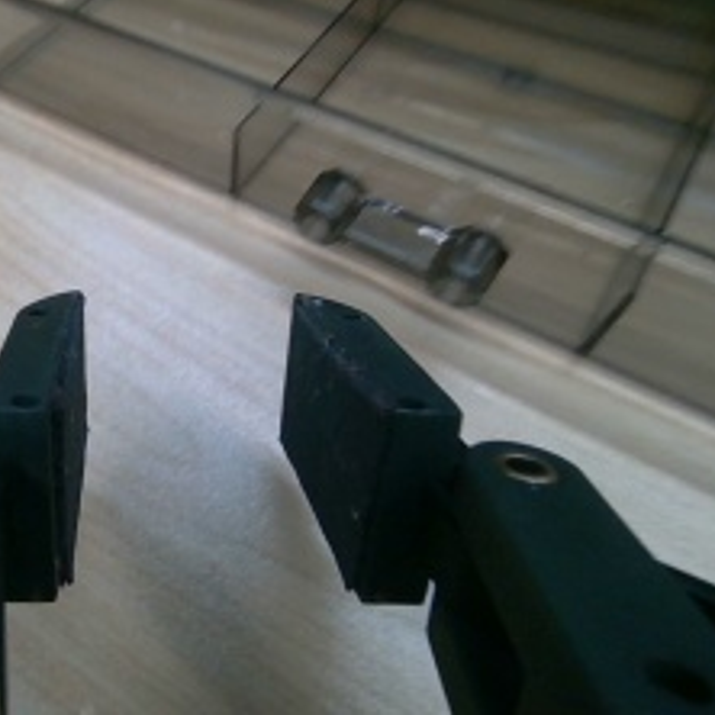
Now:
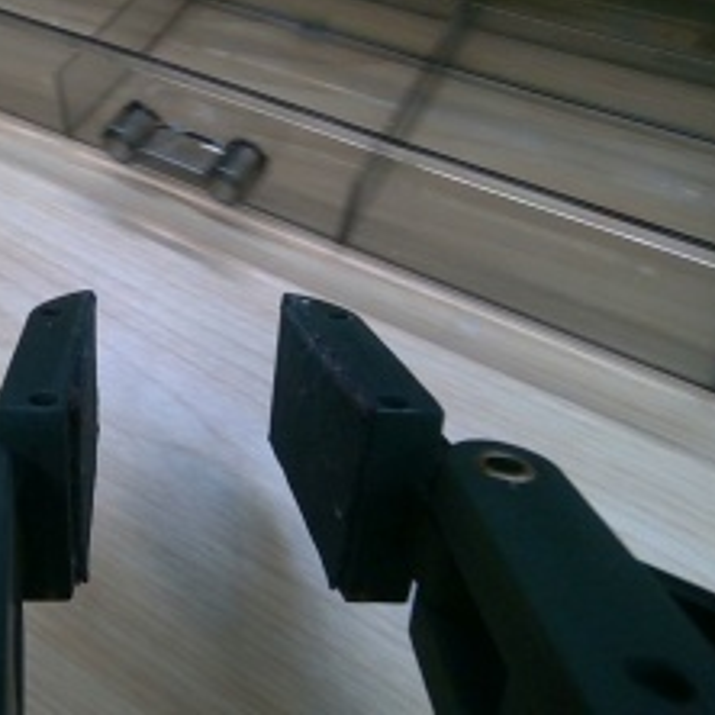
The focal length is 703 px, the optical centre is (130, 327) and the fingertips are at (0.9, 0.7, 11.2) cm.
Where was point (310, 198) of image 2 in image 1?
[554, 300]
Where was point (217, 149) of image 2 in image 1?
[439, 235]
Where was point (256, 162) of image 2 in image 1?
[496, 258]
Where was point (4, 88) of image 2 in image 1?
[155, 134]
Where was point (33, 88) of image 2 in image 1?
[192, 137]
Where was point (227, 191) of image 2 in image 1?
[456, 291]
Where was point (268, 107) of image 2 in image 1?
[507, 188]
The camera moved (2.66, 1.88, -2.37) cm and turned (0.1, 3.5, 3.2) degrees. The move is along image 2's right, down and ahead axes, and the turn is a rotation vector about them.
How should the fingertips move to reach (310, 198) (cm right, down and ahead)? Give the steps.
Same point in image 1: (554, 300)
Lens distortion: small
Without the rotation = (554, 300) rotated by (-0.1, -3.5, -3.2) degrees = (495, 280)
Parallax in x = 495 - 310 = 185 px
Pixels from centre = 495 - 130 = 365 px
Depth = (focal length * move right - pixels from centre * move ahead) / parallax = (703 * 2.66 - 365 * (-2.37)) / 185 = (1869.98 - (-865.05)) / 185 = 2735.03 / 185 = 14.8 cm
Right of the camera = (x - centre x) * depth / focal length = (310 - 130) * 14.8 / 703 = 3.8 cm
Down from the camera = (y - centre y) * depth / focal length = (198 - 327) * 14.8 / 703 = -2.7 cm
Offset = (right, down, depth) - fingertips = (3.8, -2.7, 14.8) - (0.9, 0.7, 11.2) = (2.9, -3.4, 3.6) cm
Is that point where the fingertips would close? no
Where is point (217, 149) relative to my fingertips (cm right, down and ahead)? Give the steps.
Same point in image 1: (439, 235)
Lens distortion: small
Without the rotation = (439, 235) rotated by (-0.1, -3.5, -3.2) degrees = (384, 223)
Parallax in x = 384 - 217 = 167 px
Pixels from centre = 384 - 130 = 254 px
Depth = (focal length * move right - pixels from centre * move ahead) / parallax = (703 * 2.66 - 254 * (-2.37)) / 167 = (1869.98 - (-601.98)) / 167 = 2471.96 / 167 = 14.8 cm
Right of the camera = (x - centre x) * depth / focal length = (217 - 130) * 14.8 / 703 = 1.8 cm
Down from the camera = (y - centre y) * depth / focal length = (149 - 327) * 14.8 / 703 = -3.7 cm
Offset = (right, down, depth) - fingertips = (1.8, -3.7, 14.8) - (0.9, 0.7, 11.2) = (0.9, -4.4, 3.6) cm
Is that point where the fingertips would close? no
